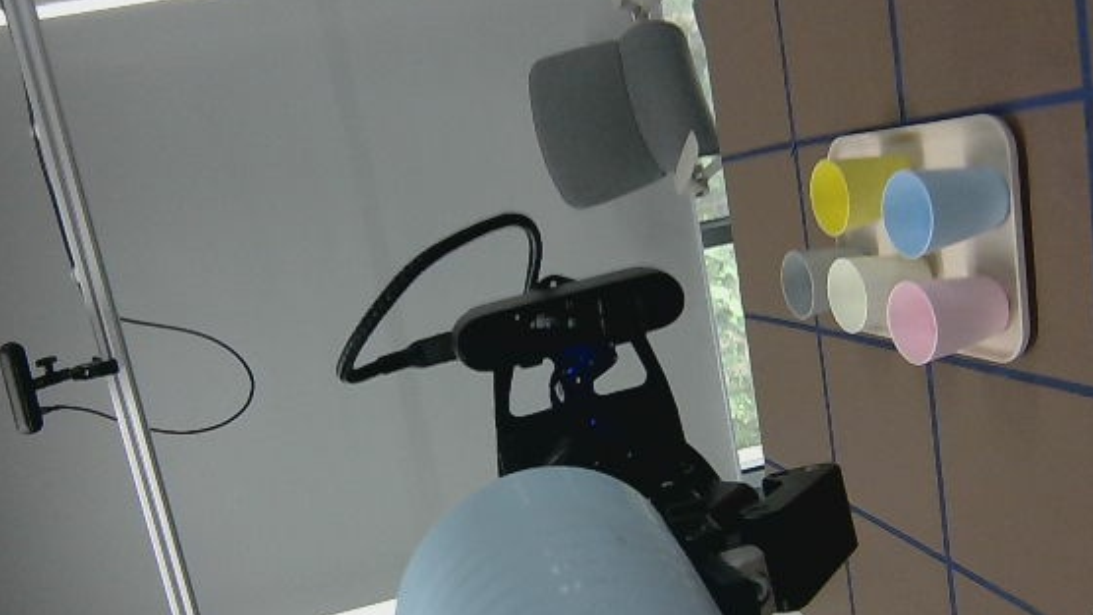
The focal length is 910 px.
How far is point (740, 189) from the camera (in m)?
1.325
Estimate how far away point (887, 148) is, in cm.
94.3
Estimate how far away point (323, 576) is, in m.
2.387
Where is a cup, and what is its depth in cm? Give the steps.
Location: (940, 317)
Edges: (946, 280), (951, 355)
Apparent size = √((951 - 946)² + (355 - 280)²) = 75 px
Real size ≈ 6.7 cm
Depth = focal length · real size / apparent size = 910 · 6.7 / 75 = 81.3 cm
